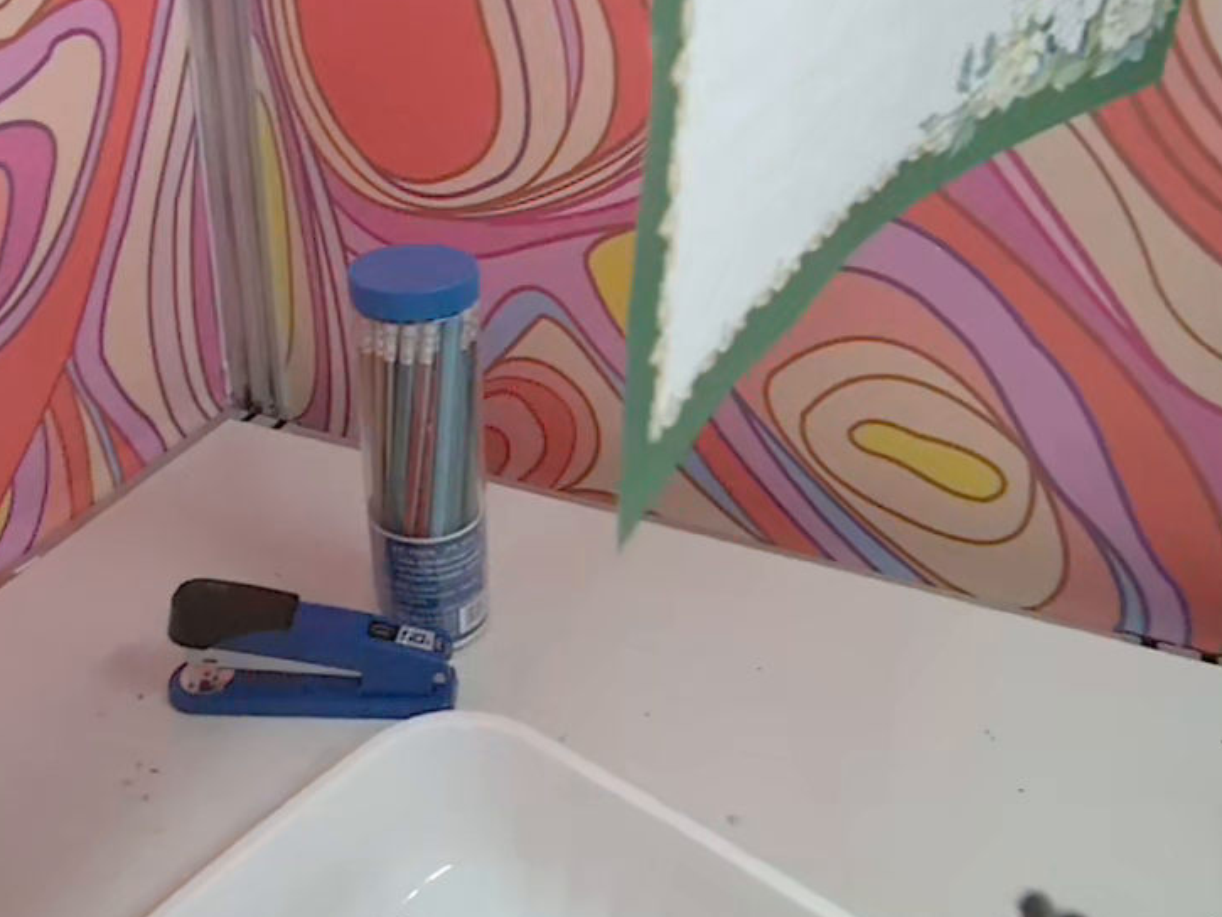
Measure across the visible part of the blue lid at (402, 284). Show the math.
Actual size ≈ 6.5 cm
Edge pixels: (349, 284), (479, 284)
Apparent size = 479 − 349 = 130 px
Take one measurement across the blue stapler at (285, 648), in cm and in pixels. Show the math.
Actual size ≈ 14.2 cm
Edge pixels: (177, 645), (448, 654)
Apparent size = √((448 − 177)² + (654 − 645)²) = 271 px
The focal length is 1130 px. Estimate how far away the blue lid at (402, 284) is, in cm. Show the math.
Distance = focal length × actual size ÷ apparent size = 1130 × 6.5 ÷ 130 = 56.5 cm
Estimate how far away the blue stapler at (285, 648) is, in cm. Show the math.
Distance = focal length × actual size ÷ apparent size = 1130 × 14.2 ÷ 271 = 59.2 cm
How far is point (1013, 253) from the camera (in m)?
0.644
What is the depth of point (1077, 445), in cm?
66.7
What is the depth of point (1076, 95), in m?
0.205
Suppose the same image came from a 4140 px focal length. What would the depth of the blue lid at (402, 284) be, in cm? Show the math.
Distance = focal length × actual size ÷ apparent size = 4140 × 6.5 ÷ 130 = 207.0 cm
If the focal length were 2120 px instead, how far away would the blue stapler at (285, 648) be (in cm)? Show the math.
Distance = focal length × actual size ÷ apparent size = 2120 × 14.2 ÷ 271 = 111.1 cm
